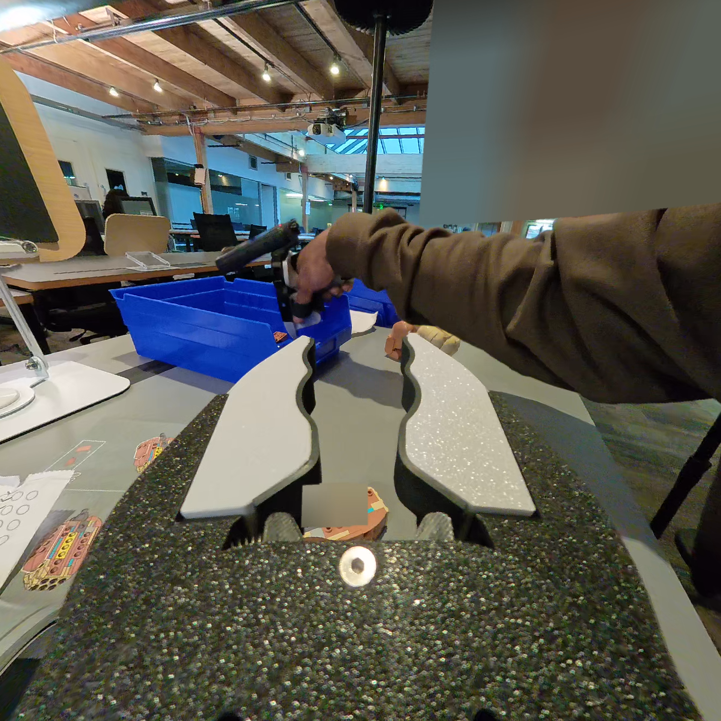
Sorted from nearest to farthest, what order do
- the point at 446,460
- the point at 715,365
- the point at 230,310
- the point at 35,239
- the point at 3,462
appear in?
1. the point at 446,460
2. the point at 715,365
3. the point at 3,462
4. the point at 35,239
5. the point at 230,310

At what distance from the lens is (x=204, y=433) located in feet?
0.259

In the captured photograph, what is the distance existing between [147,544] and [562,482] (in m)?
0.086

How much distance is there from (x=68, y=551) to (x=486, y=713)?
0.261 m

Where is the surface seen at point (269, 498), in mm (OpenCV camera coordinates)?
(-20, 30, 65)

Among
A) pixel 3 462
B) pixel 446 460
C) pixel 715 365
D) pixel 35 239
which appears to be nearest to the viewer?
pixel 446 460

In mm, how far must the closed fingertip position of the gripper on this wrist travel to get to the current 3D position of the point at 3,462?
343

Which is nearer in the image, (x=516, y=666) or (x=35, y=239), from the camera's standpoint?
(x=516, y=666)

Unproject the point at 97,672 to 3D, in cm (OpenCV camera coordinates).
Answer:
(-3.4, 4.1, 4.0)

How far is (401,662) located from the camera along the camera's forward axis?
4.0 centimetres

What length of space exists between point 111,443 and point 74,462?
0.030m

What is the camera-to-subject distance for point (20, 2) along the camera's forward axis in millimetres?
2525

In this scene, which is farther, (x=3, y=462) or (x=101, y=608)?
(x=3, y=462)

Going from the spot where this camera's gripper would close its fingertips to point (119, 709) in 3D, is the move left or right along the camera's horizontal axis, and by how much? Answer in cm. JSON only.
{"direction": "left", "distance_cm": 2.9}

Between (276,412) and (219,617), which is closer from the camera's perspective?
(219,617)

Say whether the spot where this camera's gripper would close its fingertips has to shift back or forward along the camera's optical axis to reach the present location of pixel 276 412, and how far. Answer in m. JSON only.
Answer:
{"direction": "back", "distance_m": 0.058}

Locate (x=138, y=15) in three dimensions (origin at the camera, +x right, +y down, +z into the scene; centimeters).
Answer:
(-259.8, -402.8, 353.3)

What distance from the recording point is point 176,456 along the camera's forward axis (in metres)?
0.073

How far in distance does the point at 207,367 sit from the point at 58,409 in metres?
0.155

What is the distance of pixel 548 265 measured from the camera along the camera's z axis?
0.279 meters

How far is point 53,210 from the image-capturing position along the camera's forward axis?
0.383 meters

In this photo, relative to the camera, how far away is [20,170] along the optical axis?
1.168 ft

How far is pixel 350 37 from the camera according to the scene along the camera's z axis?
369.8cm

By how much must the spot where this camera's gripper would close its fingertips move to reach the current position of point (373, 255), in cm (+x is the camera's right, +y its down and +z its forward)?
(1.6, -11.8, 22.3)

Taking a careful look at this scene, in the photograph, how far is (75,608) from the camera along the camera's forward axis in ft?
0.159

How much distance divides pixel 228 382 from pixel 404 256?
28.8 centimetres

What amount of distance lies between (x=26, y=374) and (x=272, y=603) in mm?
548
